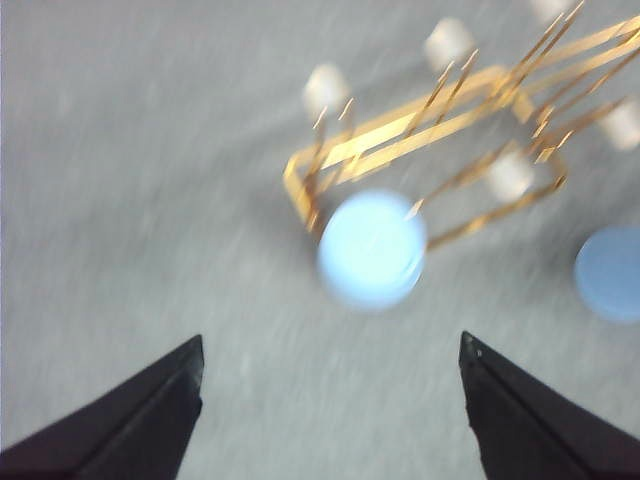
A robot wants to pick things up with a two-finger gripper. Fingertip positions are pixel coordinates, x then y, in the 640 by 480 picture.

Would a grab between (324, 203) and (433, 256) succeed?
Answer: Yes

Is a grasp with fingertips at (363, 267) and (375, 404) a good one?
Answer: No

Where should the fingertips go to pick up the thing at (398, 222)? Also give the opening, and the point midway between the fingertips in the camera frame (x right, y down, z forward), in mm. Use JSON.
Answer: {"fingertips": [[319, 211], [419, 298]], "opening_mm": 85, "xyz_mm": [23, 10, 292]}

